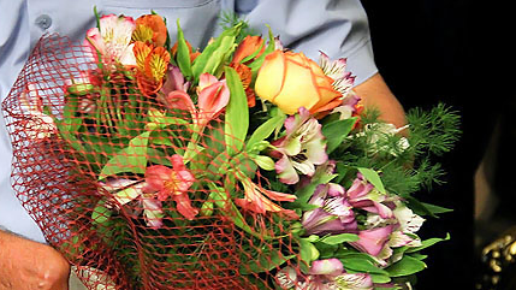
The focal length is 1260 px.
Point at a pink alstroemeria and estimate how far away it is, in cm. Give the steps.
Pixel: (325, 288)
Edge pixels: (279, 284), (372, 289)
Apparent size = √((372 - 279)² + (289 - 284)²) = 93 px
Physical size ≈ 6.2 cm
Depth = focal length · physical size / apparent size = 1260 · 6.2 / 93 = 84.0 cm
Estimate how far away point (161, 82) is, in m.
0.871
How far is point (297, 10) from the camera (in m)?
1.189
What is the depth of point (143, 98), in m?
0.873
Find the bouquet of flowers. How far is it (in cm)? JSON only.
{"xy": [225, 197], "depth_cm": 83.4}
